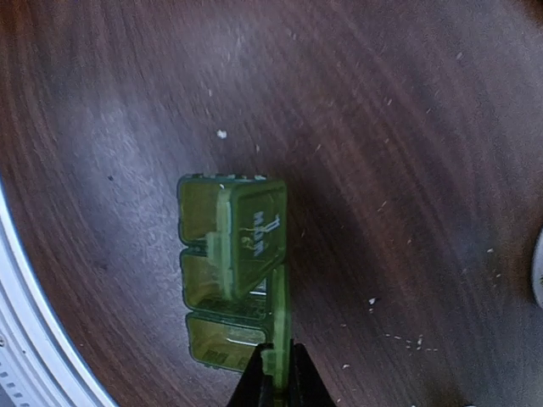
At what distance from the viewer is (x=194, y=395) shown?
0.480 ft

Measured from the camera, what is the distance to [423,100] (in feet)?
0.482

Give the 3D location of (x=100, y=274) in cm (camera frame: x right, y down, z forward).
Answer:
(-10.1, 4.2, 14.2)

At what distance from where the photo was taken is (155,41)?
0.139 metres

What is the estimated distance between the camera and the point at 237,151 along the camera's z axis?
143 millimetres

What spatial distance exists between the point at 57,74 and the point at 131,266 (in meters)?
0.134

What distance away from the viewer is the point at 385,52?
145mm

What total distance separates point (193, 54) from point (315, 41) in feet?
0.224

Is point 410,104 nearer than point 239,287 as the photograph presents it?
No

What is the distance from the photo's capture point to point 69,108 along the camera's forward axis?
0.138 metres

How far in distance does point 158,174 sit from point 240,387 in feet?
0.368

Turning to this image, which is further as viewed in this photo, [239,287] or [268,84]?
[268,84]

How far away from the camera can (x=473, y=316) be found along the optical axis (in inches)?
6.03

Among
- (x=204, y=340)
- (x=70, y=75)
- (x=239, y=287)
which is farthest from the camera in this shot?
(x=70, y=75)

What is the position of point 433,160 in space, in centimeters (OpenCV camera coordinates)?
(9.1, -2.4, 14.8)

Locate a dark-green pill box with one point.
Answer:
[222,280]

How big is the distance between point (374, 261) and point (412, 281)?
29 millimetres

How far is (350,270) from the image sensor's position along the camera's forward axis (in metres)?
0.148
